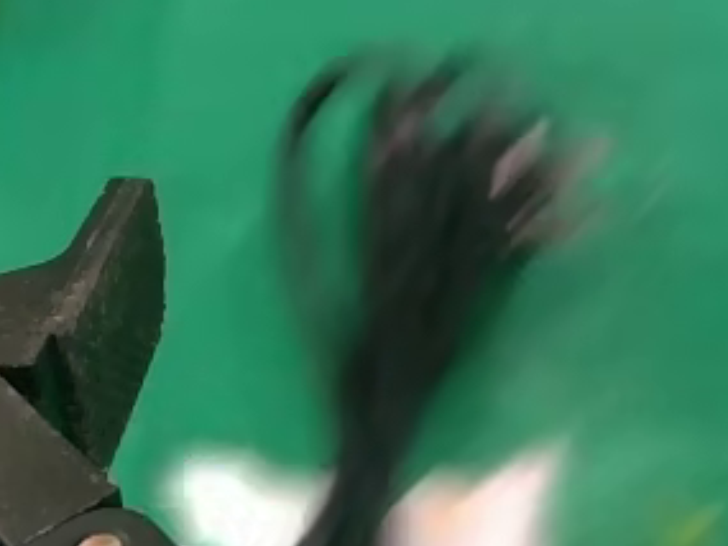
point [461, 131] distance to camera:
359 millimetres.
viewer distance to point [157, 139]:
391 millimetres.
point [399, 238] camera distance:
359 millimetres.
